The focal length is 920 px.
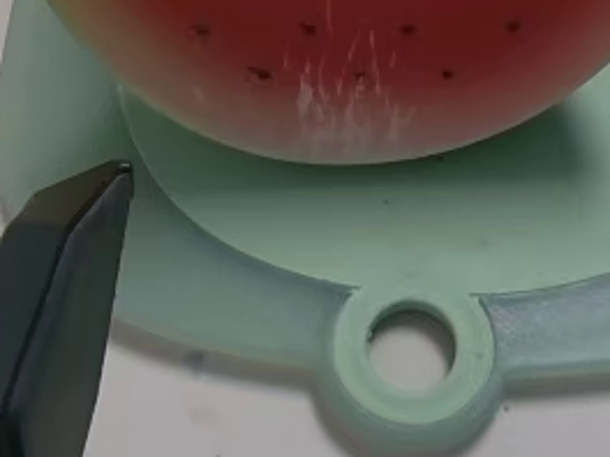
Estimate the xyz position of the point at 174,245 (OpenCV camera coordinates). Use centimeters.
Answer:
(-2.8, 0.4, 19.9)

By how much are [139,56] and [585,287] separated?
100mm

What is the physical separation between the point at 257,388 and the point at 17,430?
0.110 metres

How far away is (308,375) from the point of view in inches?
7.42

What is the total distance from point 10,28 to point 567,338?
155 millimetres

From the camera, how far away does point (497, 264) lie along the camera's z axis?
0.622ft

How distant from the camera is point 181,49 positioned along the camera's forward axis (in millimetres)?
169

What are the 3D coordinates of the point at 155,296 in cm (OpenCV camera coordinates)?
(-3.2, 1.4, 19.7)

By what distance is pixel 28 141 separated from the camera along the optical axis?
217mm

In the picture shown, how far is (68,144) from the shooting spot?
214 millimetres

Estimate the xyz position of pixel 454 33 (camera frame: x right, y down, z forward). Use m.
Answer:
(0.028, -0.036, 0.167)

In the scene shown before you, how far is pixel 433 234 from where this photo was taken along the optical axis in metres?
0.193

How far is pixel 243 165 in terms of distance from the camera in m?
0.201

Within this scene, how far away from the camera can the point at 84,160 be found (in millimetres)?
212

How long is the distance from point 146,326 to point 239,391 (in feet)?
0.079

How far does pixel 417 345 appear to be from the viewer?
0.188 metres
